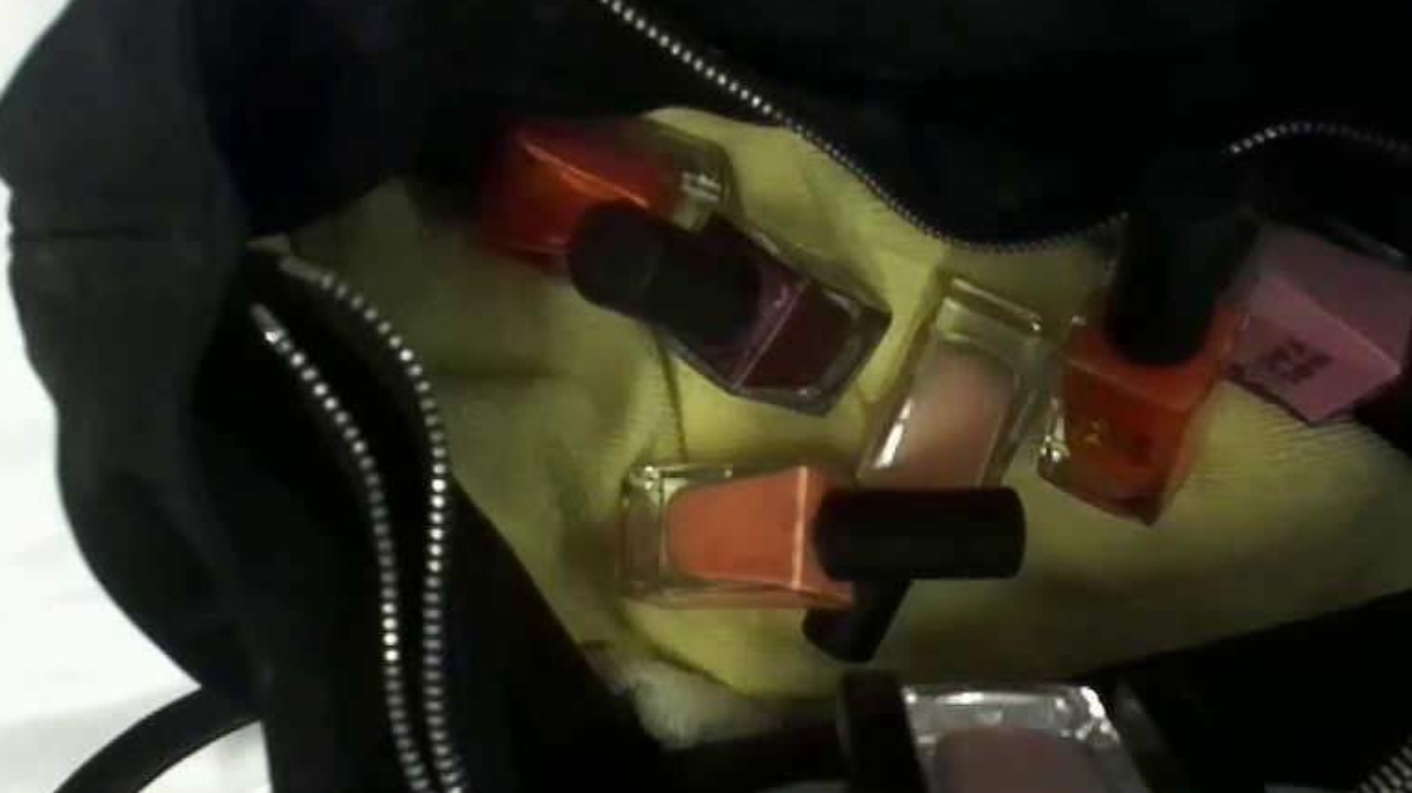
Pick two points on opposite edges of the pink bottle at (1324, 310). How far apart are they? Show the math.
Physical size ~ 3.1 cm
Edges: (1290, 408), (1346, 248)
Size in pixels = sqrt((1346 - 1290)**2 + (408 - 248)**2) = 170 px
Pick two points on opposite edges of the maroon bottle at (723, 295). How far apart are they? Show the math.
Physical size ~ 2.6 cm
Edges: (692, 365), (753, 231)
Size in pixels = sqrt((753 - 692)**2 + (365 - 231)**2) = 147 px
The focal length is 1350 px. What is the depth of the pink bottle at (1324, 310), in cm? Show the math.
Depth = focal length * physical size / size in pixels = 1350 * 3.1 / 170 = 24.6 cm
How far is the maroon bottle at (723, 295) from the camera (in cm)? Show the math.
Depth = focal length * physical size / size in pixels = 1350 * 2.6 / 147 = 23.9 cm
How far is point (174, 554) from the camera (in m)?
0.170
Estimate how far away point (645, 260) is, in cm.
21.4
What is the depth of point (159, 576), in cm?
18.0
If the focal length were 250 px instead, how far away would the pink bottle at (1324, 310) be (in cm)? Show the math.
Depth = focal length * physical size / size in pixels = 250 * 3.1 / 170 = 4.6 cm
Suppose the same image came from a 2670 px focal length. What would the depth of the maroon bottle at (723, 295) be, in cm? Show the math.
Depth = focal length * physical size / size in pixels = 2670 * 2.6 / 147 = 47.2 cm
